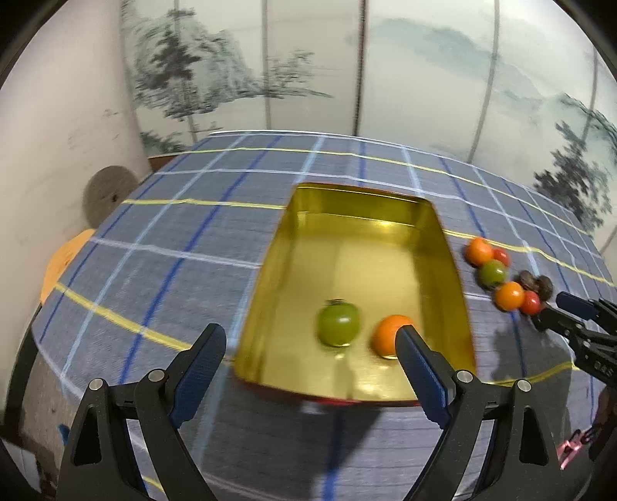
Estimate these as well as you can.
2.4 cm wide hole, the green tomato seen at 339,317 pass or not
Reply YES or NO.
Answer: NO
Judging from the image, how far is the orange fruit seen at 382,341 from the green tomato seen at 339,317?
Answer: 4.0 cm
How far from the camera would you say the green tomato seen at 339,317 is?
Answer: 18.1 cm
